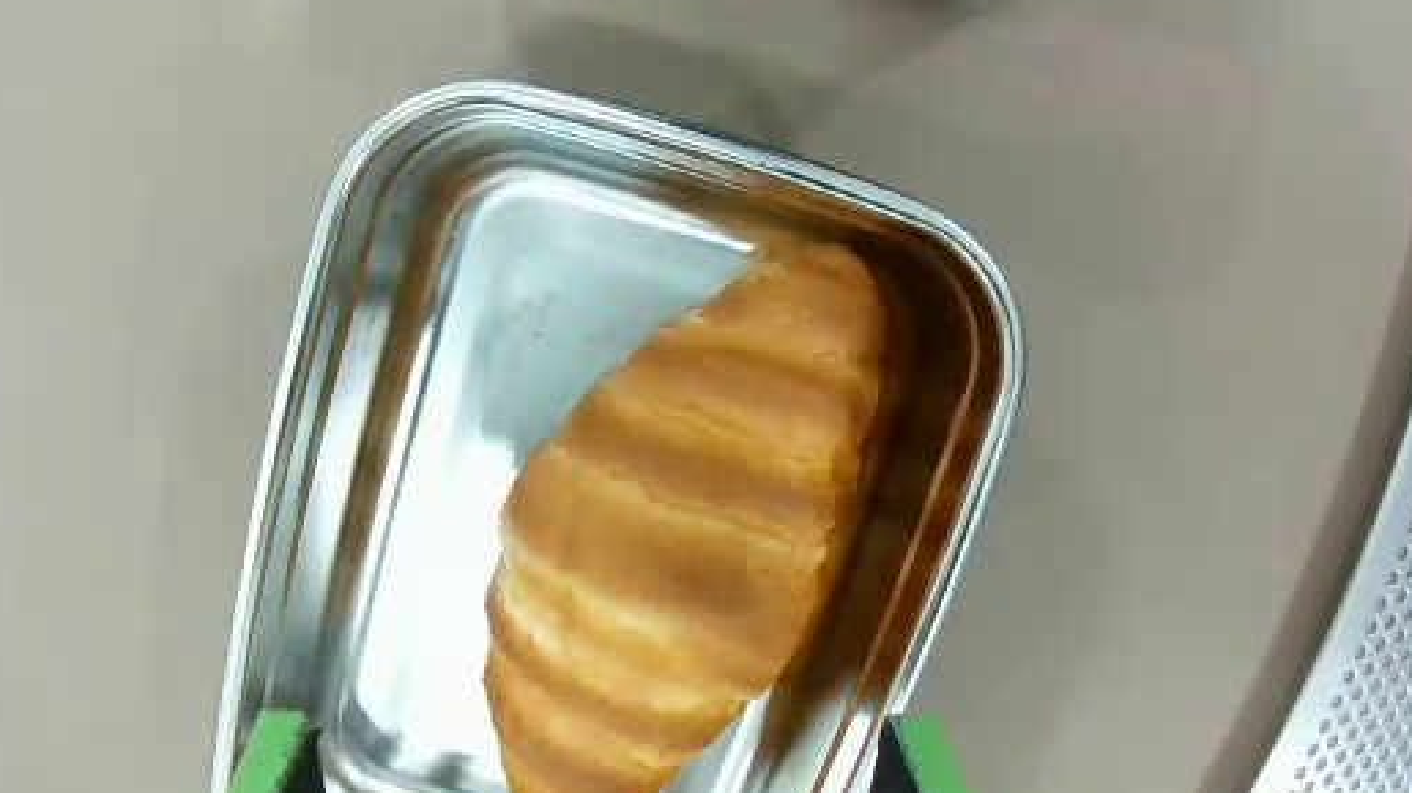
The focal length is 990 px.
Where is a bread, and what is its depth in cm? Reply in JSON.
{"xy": [680, 523], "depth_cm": 18.4}
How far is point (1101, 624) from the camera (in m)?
0.230
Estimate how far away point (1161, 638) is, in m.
0.229
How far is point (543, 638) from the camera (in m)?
0.192
